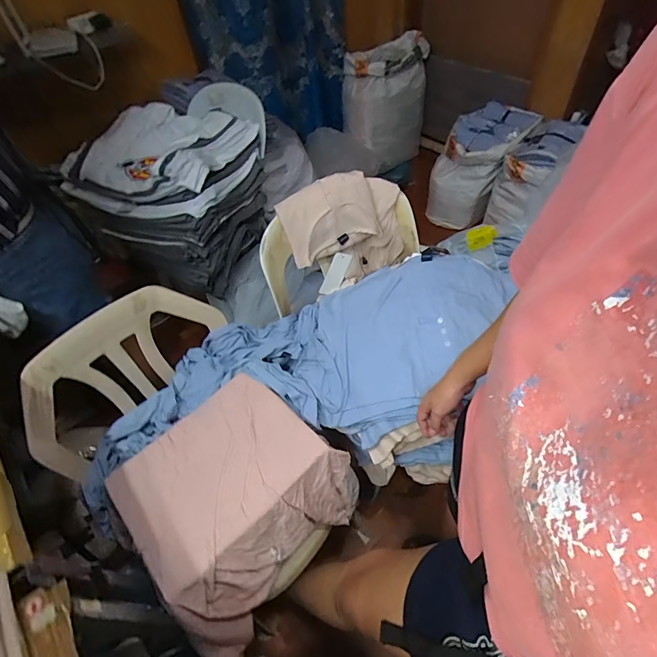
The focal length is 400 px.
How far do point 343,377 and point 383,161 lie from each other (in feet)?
6.094

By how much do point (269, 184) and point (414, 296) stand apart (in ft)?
3.412

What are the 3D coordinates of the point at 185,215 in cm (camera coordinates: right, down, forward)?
(-41.4, -32.6, 114.7)

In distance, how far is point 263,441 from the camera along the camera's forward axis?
0.751 metres

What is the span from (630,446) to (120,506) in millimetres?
759

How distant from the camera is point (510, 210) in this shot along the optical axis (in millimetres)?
1719

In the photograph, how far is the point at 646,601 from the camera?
0.502ft

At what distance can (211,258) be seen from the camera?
1.246m

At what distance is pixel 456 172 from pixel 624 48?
2.525 ft

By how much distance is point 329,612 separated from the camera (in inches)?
30.42

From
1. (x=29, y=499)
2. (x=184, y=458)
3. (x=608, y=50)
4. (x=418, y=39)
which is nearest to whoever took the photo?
(x=184, y=458)

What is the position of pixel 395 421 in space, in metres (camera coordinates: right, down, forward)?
(0.127, 0.177, 0.755)

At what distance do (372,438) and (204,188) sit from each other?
2.830 ft

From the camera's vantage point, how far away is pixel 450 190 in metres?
1.956

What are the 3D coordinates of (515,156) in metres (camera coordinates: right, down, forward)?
(0.803, -0.735, 1.700)

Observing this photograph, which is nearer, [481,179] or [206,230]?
[206,230]

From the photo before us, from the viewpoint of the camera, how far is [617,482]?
0.577ft

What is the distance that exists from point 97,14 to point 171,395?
4.150 ft

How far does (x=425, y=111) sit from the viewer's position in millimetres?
2304

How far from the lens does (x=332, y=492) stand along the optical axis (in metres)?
0.760

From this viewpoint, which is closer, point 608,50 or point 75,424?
point 75,424

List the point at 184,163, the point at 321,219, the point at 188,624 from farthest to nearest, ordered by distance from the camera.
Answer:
the point at 184,163
the point at 321,219
the point at 188,624

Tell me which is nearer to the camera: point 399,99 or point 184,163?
point 184,163
